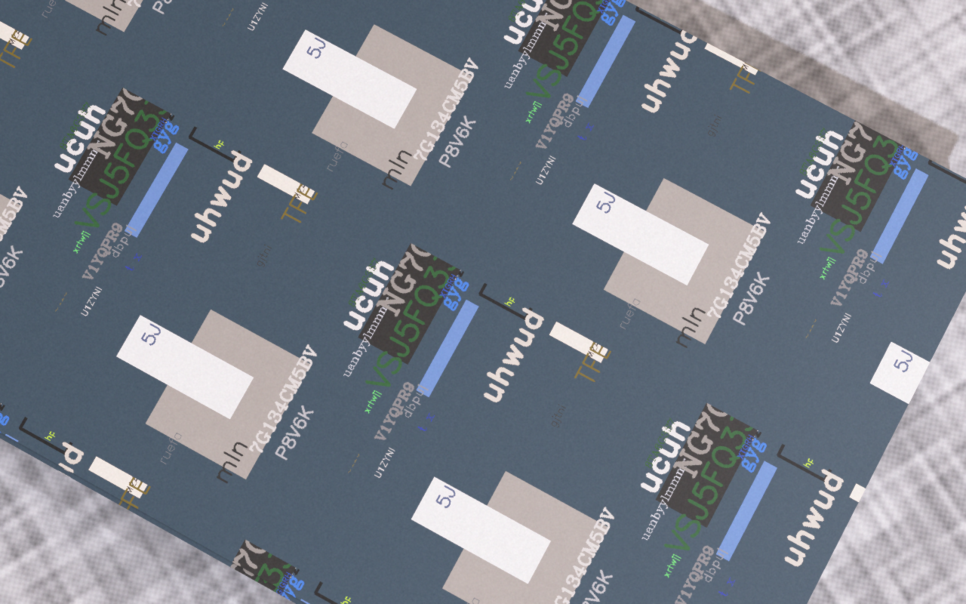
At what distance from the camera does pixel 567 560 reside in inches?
10.41

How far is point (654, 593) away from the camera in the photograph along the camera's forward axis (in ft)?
0.86

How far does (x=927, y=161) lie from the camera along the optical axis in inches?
10.78

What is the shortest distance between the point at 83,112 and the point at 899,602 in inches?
6.78

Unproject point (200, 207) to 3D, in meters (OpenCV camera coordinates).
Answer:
(-0.050, -0.017, 0.273)

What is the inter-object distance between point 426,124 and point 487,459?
60 millimetres

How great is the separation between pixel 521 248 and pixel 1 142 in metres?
0.09

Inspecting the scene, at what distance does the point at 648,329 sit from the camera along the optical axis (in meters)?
0.27

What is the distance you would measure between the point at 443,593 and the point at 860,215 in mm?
98

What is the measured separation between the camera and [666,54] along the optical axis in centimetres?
27.6

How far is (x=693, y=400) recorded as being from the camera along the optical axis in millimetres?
268

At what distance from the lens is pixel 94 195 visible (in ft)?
0.90

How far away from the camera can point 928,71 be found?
0.30 metres

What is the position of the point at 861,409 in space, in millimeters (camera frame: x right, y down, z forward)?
(65, 19, 268)

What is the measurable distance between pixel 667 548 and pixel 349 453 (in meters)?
0.06

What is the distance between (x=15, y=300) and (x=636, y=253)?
10.8 cm

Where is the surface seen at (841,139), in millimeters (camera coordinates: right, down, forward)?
(63, -29, 274)

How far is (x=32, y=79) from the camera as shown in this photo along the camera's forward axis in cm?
27.6
